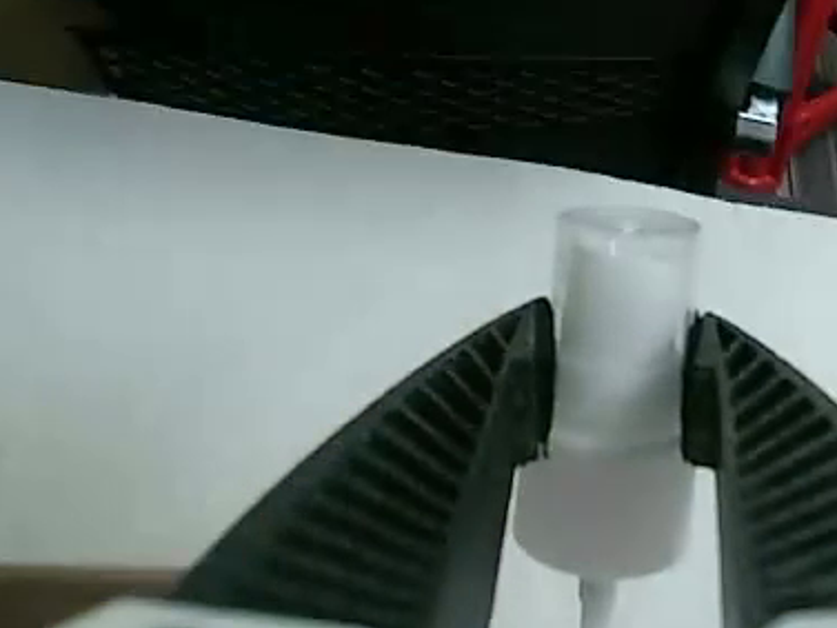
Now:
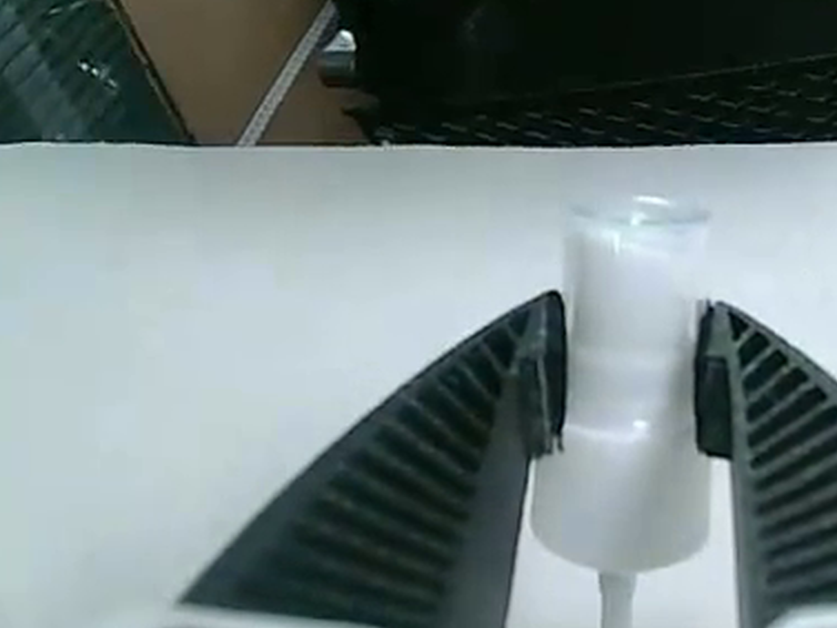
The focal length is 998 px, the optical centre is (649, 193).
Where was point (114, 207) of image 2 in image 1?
out of view
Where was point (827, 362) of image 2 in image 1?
hidden
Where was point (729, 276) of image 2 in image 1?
[411, 266]
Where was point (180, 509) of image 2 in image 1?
out of view
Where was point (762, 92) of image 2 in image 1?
[480, 79]
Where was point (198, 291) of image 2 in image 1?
out of view
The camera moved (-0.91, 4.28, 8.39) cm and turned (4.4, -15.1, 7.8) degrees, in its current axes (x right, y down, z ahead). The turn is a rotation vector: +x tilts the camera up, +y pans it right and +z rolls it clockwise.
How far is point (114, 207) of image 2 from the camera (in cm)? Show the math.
Match in image 1: out of view, so can't triangulate
Estimated depth ≈ 43.4 cm
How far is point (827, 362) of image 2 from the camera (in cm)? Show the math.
Match in image 1: hidden, so can't triangulate
Estimated depth ≈ 34.0 cm
